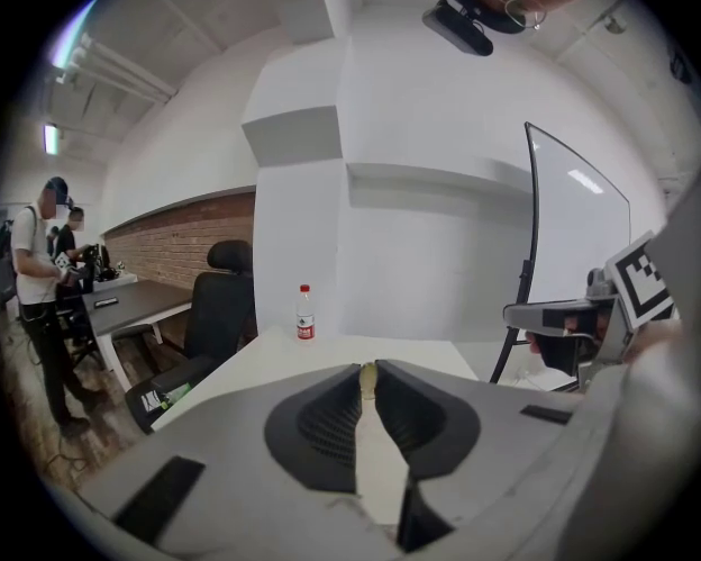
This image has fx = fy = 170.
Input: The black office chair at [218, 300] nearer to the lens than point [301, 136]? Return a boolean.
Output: False
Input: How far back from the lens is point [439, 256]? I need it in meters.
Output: It's about 0.723 m away.
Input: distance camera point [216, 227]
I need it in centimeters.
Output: It's 89.1 cm away.
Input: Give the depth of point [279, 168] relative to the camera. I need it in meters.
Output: 0.579 m from the camera.
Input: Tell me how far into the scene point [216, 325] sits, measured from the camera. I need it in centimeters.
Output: Somewhere near 70.6 cm.
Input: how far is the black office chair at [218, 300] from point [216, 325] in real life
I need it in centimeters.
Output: Roughly 13.2 cm in a straight line.
